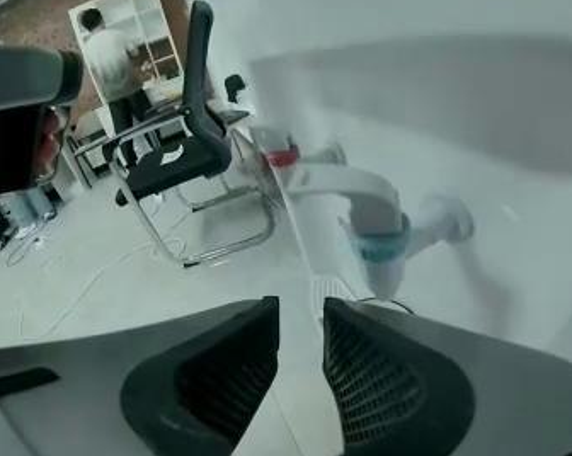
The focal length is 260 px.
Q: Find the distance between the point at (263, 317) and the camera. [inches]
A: Maybe 3.8 inches.
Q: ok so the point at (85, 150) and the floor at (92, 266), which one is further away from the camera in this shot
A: That would be the point at (85, 150).
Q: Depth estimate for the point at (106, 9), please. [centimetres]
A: Roughly 179.3 centimetres from the viewpoint.
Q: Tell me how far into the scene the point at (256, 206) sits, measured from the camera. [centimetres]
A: Looks like 136.6 centimetres.
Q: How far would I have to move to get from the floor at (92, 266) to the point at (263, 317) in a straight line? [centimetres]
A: Just about 167.4 centimetres.
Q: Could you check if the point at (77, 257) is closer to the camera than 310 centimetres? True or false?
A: True.
